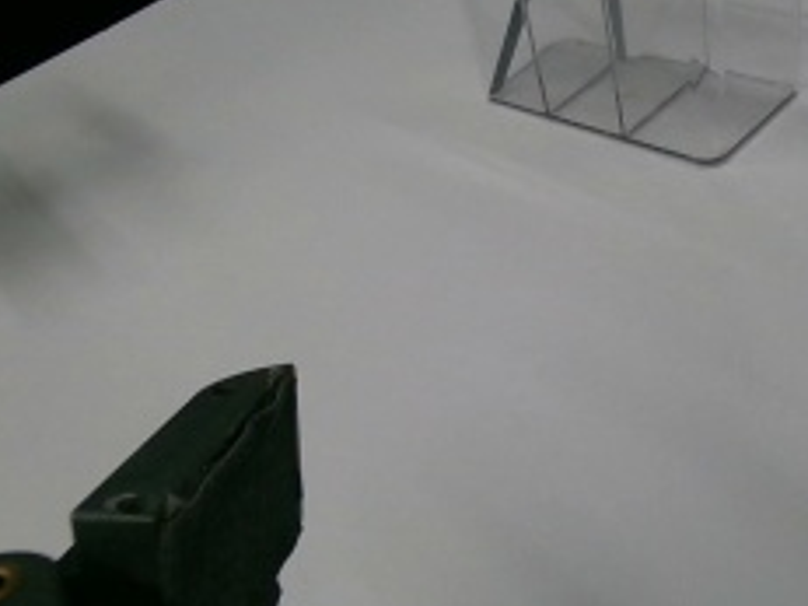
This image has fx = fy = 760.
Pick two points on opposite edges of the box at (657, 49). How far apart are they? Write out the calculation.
Actual span ≈ 12.8 cm
Opposite edges: (480, 49), (799, 49)
Apparent span = 799 − 480 = 319 px
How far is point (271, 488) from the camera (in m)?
0.085
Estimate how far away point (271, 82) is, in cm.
42.2
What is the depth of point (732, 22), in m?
0.241
